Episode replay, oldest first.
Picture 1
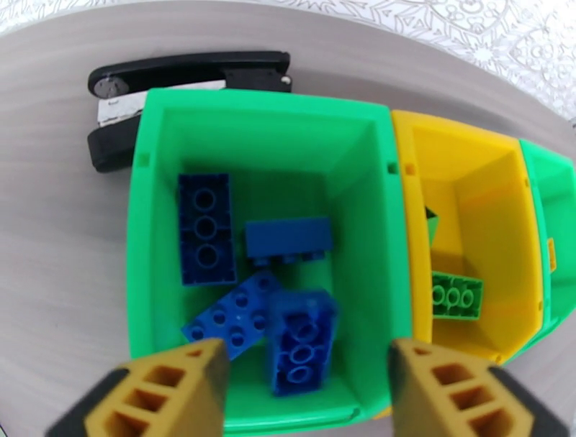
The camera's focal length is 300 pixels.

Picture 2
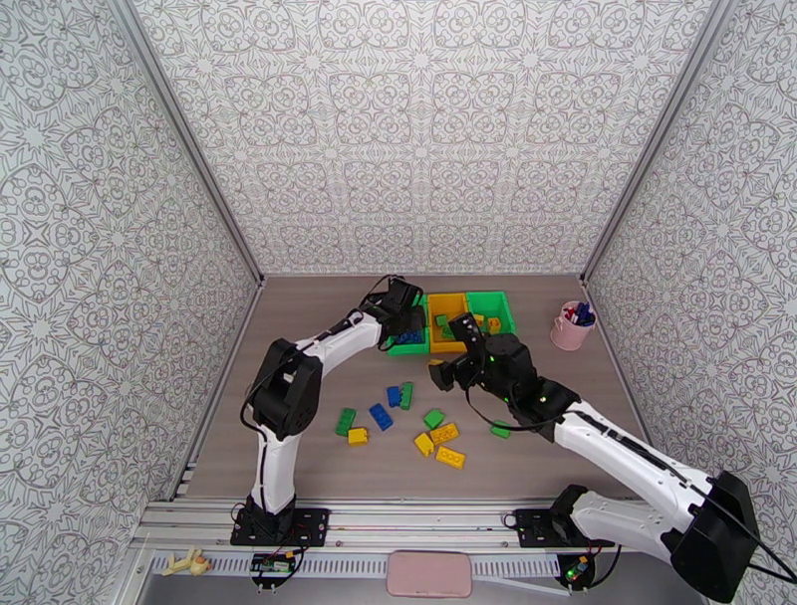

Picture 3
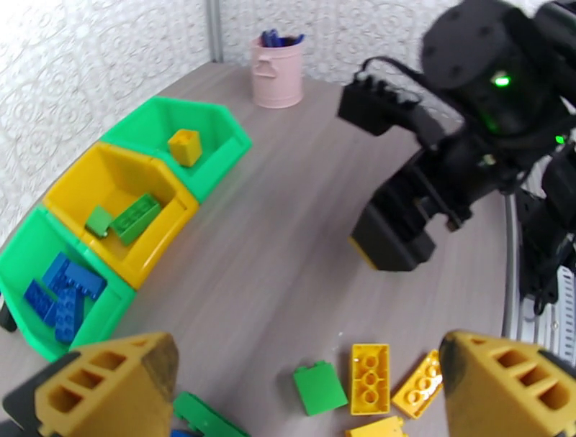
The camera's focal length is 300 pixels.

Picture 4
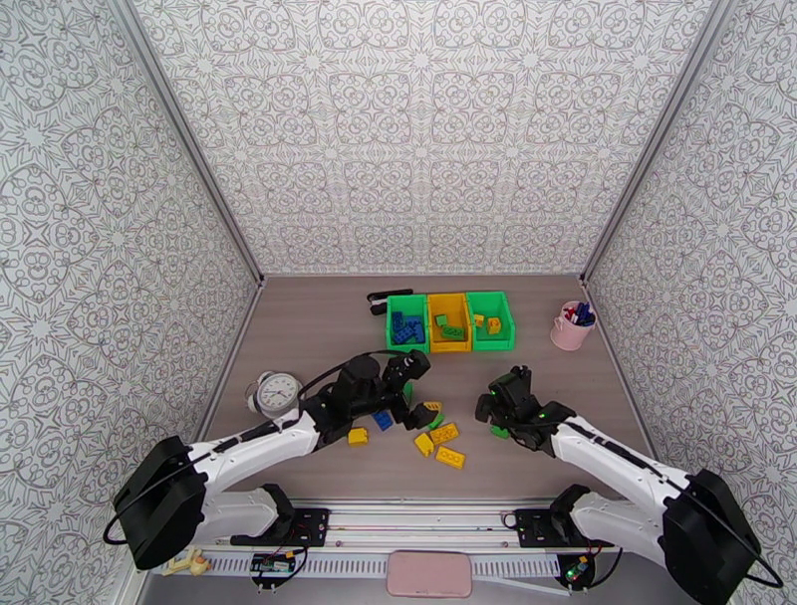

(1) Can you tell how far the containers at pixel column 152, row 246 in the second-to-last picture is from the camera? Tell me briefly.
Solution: I'd say 27.2 centimeters.
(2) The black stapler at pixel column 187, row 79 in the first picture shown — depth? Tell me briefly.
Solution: Close to 17.8 centimeters.
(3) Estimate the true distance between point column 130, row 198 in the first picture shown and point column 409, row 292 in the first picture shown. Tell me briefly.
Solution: Around 12.4 centimeters.
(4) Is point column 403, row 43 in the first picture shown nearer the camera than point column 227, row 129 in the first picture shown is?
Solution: No.
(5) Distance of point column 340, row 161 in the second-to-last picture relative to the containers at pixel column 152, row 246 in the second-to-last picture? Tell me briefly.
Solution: ~27.1 centimeters
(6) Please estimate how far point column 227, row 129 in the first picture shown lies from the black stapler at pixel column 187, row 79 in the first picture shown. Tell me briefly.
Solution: ~7.2 centimeters
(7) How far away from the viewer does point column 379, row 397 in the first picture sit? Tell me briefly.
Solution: 12.3 centimeters, roughly.
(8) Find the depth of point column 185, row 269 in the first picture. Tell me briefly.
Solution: Depth: 15.5 centimeters.
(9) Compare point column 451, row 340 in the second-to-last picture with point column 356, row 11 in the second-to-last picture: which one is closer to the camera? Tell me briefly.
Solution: The nearer one is point column 451, row 340 in the second-to-last picture.
